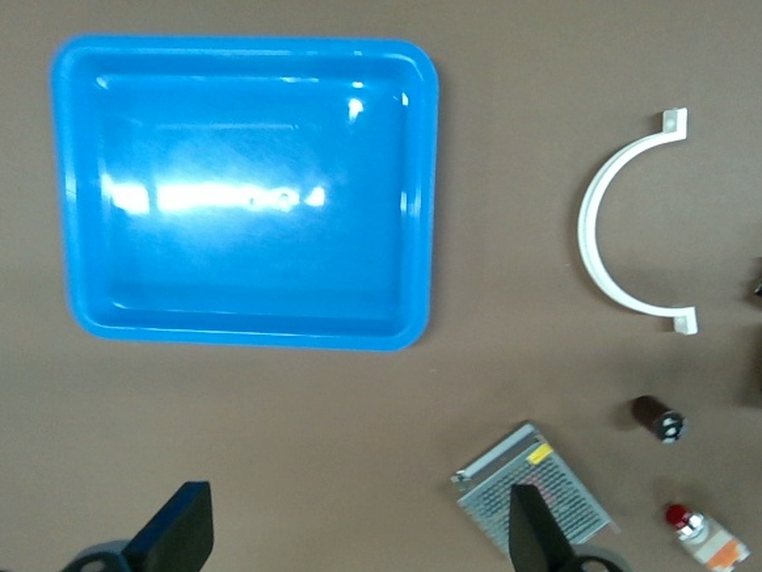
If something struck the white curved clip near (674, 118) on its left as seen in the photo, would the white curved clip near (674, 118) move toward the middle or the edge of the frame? the edge
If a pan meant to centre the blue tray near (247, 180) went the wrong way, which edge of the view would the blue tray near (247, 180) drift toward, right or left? left
